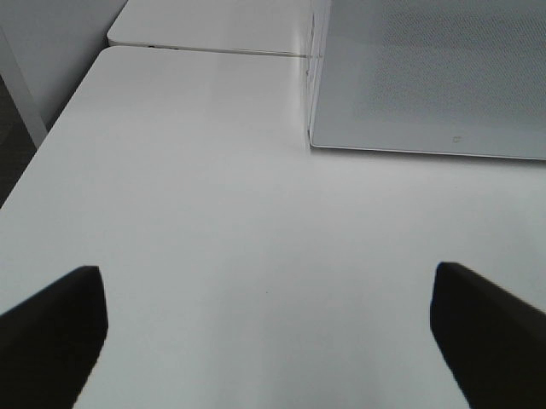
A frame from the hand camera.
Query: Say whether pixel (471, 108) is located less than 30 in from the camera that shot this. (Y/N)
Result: Y
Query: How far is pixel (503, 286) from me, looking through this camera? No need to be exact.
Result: That's 16 in.
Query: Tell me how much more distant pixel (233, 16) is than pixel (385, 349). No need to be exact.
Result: My estimate is 17 in.
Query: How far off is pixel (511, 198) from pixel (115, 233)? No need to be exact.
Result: Just about 17 in.
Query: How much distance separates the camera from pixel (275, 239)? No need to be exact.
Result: Pixel (275, 239) sits about 17 in away.
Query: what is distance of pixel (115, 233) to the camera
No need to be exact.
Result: Approximately 18 in.
